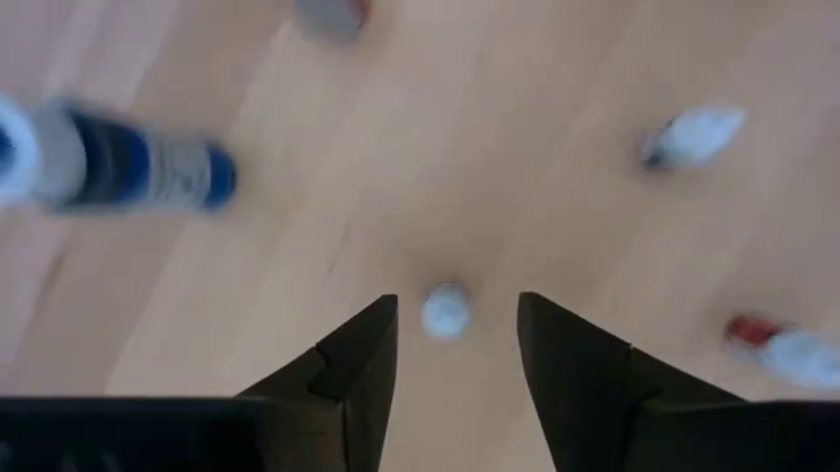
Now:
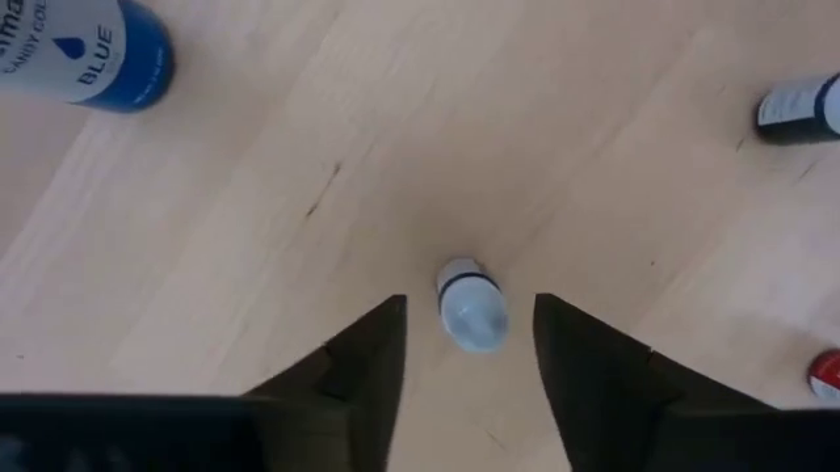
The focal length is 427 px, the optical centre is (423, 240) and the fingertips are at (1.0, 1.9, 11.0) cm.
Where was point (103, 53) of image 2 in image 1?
[200, 182]
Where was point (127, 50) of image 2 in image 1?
[212, 177]
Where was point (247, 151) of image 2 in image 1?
[287, 225]
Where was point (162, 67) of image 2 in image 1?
[230, 182]
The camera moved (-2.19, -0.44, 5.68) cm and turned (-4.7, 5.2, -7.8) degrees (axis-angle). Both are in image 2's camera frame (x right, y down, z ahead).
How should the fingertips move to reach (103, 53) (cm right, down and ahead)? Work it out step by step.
Match in image 1: (200, 182)
Lens distortion: small
Corrected for the turn = (200, 182) rotated by (4.7, -5.2, 7.8) degrees = (157, 107)
Parallax in x = 157 − 103 = 54 px
Pixels from centre = 157 − 423 = -266 px
Depth = (focal length × move right − pixels from centre × move ahead) ÷ parallax = (427 × (-2.19) − (-266) × 5.68) ÷ 54 = (-935.13 − (-1510.88)) ÷ 54 = 575.75 ÷ 54 = 10.7 cm
Right of the camera ≈ -8.2 cm
Down from the camera ≈ -4.7 cm
From the fingertips = (right, down, depth) − fingertips = (-8.2, -4.7, 10.7) − (1.0, 1.9, 11.0) = (-9.2, -6.6, -0.3) cm
Between the fingers? no
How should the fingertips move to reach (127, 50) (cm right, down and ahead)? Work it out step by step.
Match in image 1: (212, 177)
Lens distortion: small
Corrected for the turn = (212, 177) rotated by (4.7, -5.2, 7.8) degrees = (171, 104)
Parallax in y = 104 − 50 = 54 px
Pixels from centre = 104 − 240 = -136 px
Depth = (focal length × move down − pixels from centre × move ahead) ÷ parallax = (427 × (-0.44) − (-136) × 5.68) ÷ 54 = (-187.88 − (-772.48)) ÷ 54 = 584.6 ÷ 54 = 10.8 cm
Right of the camera = (x − centre x) × depth ÷ focal length = (127 − 423) × 10.8 ÷ 427 = -7.5 cm
Down from the camera = (y − centre y) × depth ÷ focal length = (50 − 240) × 10.8 ÷ 427 = -4.8 cm
From the fingertips = (right, down, depth) − fingertips = (-7.5, -4.8, 10.8) − (1.0, 1.9, 11.0) = (-8.5, -6.7, -0.2) cm
Between the fingers? no
